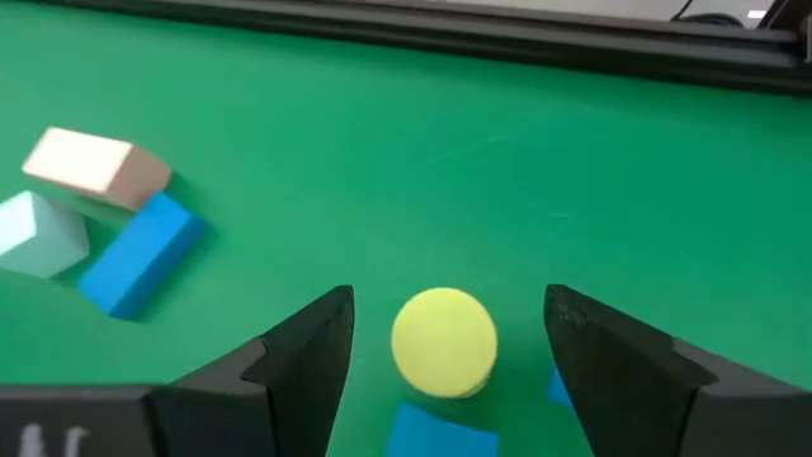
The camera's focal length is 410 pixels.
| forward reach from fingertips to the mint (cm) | 9 |
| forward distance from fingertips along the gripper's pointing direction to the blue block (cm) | 8 |
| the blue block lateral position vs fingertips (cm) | left 14 |
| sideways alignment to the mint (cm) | left 19 |
